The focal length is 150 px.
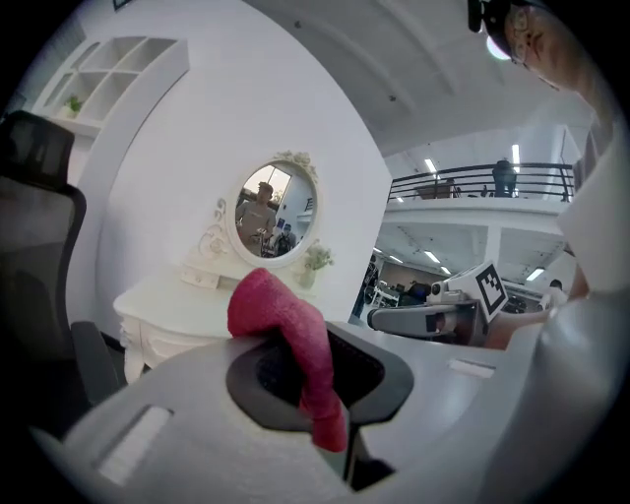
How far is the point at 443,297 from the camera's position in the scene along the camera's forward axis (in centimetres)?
16.5

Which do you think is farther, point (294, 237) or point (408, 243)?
point (408, 243)

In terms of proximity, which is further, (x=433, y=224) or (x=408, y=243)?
(x=408, y=243)

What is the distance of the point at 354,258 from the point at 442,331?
118.1 cm

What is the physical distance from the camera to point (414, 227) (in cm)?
334.3

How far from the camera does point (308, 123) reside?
2.934 ft

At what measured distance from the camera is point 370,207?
4.324 ft

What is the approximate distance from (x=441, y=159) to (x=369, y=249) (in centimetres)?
538.3

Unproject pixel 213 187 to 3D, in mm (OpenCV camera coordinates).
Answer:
(-560, -333, 703)

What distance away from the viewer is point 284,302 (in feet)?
0.27

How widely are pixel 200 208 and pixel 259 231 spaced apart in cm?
36.8

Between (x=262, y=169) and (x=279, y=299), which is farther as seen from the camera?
(x=262, y=169)

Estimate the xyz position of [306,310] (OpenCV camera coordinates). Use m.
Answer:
(-0.004, 0.038, 0.083)

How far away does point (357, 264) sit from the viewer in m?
1.32

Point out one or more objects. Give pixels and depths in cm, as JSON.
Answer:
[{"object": "cloth", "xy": [286, 320], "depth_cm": 7.5}]

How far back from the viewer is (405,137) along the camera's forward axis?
371.2 cm

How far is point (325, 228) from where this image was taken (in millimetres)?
1077

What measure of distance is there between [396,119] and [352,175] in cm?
454.9
